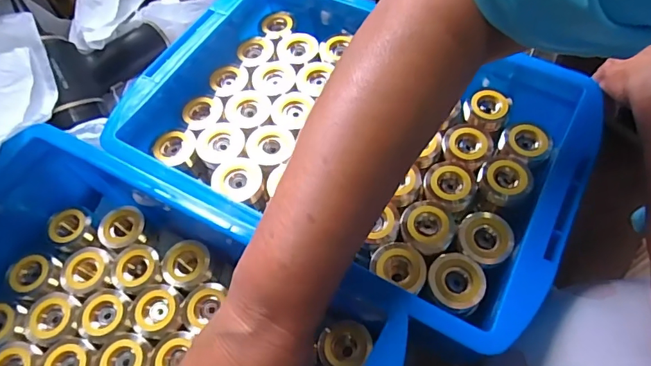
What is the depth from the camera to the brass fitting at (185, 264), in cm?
37.9
